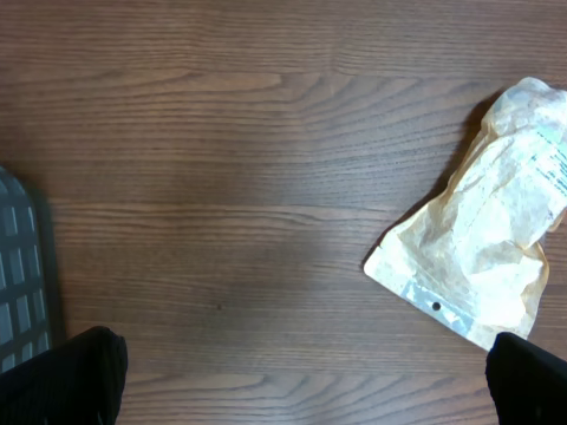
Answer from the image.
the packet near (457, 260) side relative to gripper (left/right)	right
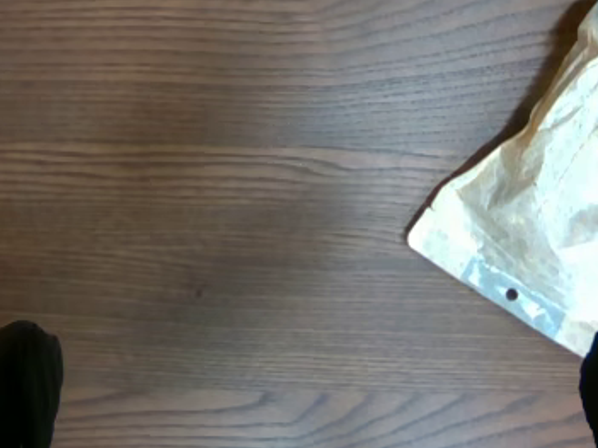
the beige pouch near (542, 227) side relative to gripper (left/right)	right
